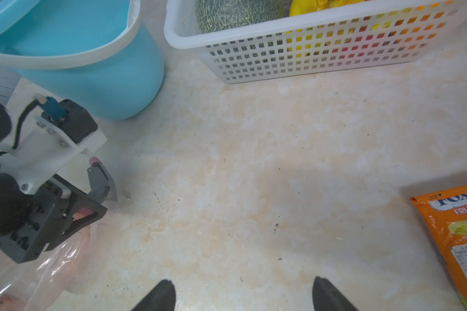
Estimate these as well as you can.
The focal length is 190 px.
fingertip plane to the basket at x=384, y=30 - 17 cm.
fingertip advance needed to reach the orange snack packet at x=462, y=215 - 7 cm.
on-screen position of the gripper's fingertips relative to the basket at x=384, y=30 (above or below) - Below.
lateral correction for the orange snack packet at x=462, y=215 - Right.
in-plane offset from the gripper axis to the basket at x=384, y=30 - Right by 14 cm, up by 12 cm.
